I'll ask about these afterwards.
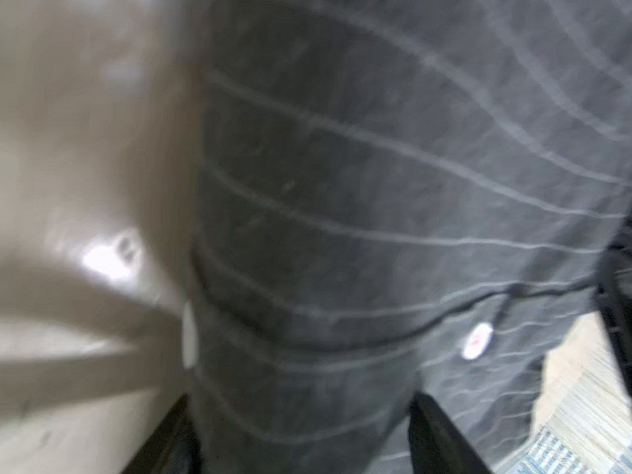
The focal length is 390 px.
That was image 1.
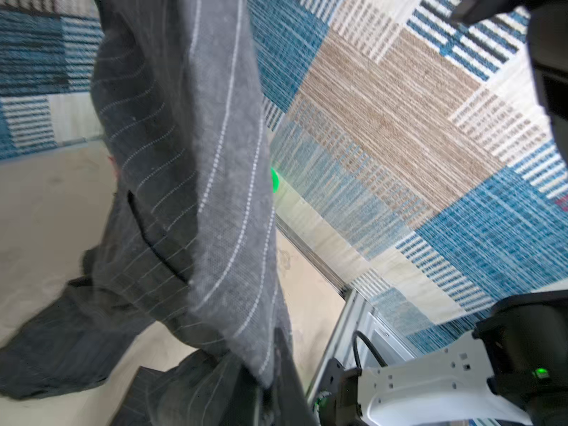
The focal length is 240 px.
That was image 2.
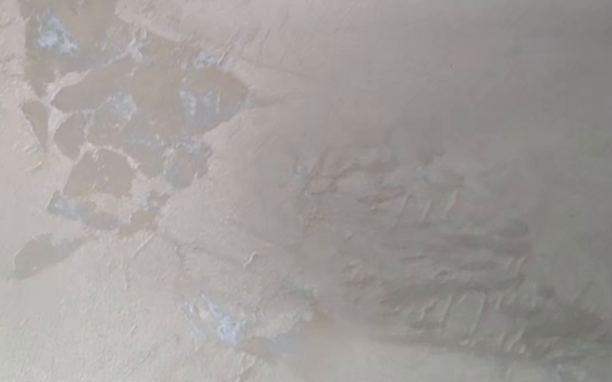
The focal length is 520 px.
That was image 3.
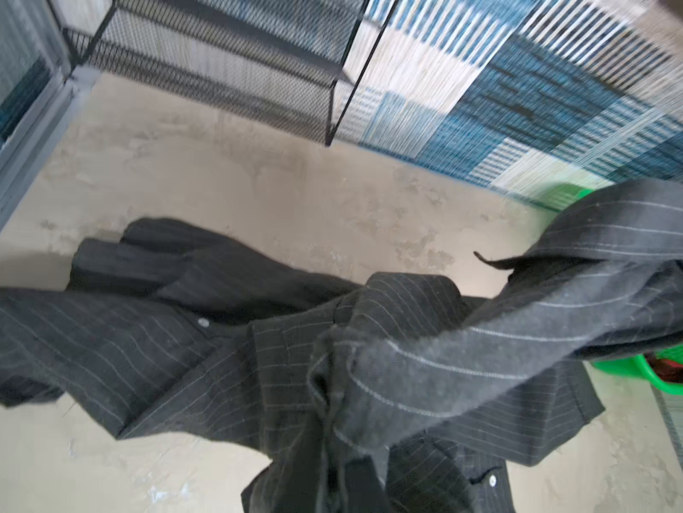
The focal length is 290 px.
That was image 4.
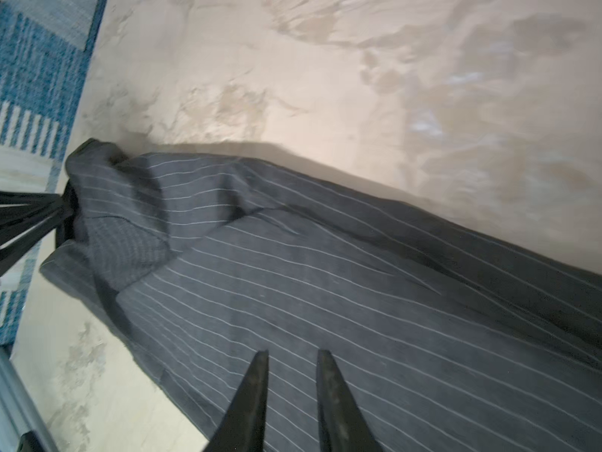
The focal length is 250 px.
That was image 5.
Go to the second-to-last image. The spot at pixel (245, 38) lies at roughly 403 millimeters from the camera.
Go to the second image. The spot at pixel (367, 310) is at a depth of 689 millimeters.
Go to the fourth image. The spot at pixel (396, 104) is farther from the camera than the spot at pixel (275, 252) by 101 millimeters.
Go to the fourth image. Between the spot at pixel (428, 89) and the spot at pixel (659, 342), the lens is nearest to the spot at pixel (659, 342).
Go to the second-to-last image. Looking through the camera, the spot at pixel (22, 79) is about 390 millimeters away.
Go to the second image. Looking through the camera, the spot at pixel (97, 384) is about 327 millimeters away.
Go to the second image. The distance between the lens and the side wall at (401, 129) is 488 millimeters.
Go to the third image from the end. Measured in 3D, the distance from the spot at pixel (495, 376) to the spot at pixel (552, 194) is 56 millimeters.
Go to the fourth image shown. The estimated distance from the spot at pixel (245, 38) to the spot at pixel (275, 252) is 294 millimeters.
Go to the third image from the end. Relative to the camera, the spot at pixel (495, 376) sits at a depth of 180 millimeters.
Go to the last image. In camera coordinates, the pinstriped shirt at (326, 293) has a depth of 170 millimeters.
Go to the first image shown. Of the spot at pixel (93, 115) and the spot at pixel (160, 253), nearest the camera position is the spot at pixel (93, 115).
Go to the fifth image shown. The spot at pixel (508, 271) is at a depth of 136 millimeters.
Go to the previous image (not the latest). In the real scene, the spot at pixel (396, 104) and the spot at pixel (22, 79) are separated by 577 millimeters, point to point.
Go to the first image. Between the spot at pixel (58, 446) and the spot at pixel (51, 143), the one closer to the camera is the spot at pixel (51, 143).
